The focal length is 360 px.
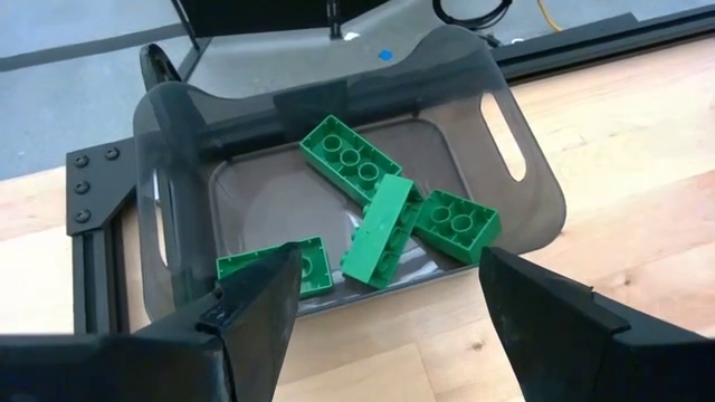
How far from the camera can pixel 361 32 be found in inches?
54.51

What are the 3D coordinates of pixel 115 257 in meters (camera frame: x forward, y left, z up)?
(0.234, 0.160, -0.034)

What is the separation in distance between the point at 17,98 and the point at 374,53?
1278 mm

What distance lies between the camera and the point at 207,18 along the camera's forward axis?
50.20 inches

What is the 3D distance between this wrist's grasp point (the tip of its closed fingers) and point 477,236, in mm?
119

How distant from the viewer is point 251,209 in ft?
0.83

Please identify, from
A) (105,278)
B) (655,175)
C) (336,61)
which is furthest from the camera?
(336,61)

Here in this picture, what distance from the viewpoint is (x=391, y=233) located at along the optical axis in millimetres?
212

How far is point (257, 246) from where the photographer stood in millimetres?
245

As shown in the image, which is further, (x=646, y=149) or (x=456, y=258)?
(x=646, y=149)

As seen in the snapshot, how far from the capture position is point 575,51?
0.959ft

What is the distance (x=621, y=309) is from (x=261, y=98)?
21.3cm

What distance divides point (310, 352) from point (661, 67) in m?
0.36

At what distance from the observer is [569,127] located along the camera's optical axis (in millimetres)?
282

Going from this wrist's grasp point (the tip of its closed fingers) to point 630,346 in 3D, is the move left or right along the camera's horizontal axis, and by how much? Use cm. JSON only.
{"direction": "right", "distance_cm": 3.0}

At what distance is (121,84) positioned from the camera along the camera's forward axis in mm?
1284

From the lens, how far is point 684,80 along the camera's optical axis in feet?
0.98

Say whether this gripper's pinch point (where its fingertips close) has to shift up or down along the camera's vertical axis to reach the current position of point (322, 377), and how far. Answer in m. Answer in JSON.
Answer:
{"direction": "down", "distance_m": 0.085}

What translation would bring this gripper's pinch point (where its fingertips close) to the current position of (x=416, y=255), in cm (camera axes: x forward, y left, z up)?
(13.4, -2.7, -1.5)

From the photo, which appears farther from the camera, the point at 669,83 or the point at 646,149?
the point at 669,83

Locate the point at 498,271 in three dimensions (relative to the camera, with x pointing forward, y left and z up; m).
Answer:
(0.094, -0.036, -0.017)

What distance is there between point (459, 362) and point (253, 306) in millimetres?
186

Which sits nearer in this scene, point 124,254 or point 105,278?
point 105,278

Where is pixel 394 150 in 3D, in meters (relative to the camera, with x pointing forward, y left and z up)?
(0.274, -0.026, 0.041)

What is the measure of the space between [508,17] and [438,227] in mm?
1491

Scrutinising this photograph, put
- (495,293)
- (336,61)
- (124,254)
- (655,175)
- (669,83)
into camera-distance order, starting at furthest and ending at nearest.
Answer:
(336,61)
(669,83)
(655,175)
(124,254)
(495,293)

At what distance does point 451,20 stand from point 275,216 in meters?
1.38
